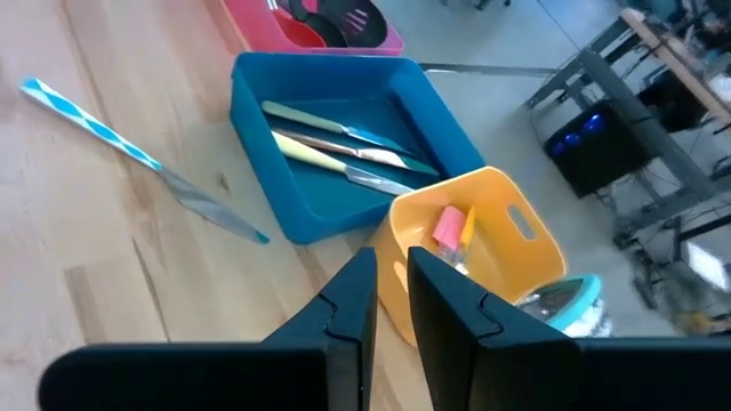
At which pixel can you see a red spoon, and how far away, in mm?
(299, 32), 474 mm

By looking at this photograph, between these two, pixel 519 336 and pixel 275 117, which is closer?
pixel 519 336

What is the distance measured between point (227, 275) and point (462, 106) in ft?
7.580

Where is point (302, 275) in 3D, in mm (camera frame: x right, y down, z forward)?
(-55, 65, 333)

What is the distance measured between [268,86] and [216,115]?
0.063m

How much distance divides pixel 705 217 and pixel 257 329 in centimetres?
343.5

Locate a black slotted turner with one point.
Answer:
[355, 18]

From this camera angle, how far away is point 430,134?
19.50 inches

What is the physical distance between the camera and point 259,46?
43.0 centimetres

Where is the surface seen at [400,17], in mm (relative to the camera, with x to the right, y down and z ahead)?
(255, -1298, 2599)

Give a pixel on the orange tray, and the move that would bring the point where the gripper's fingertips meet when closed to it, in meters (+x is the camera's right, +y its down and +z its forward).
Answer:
[515,247], offset (0.167, 0.034, 0.326)

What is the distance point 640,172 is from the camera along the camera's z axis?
8.373ft

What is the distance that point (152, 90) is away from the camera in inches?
13.99

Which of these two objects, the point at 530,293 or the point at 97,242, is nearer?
the point at 97,242

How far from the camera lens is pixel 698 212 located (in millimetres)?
2634

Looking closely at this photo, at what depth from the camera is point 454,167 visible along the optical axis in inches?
18.75

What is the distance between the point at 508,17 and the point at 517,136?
6.074ft

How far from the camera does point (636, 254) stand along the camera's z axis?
2483 millimetres

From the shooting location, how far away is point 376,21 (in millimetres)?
514

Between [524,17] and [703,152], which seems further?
[524,17]
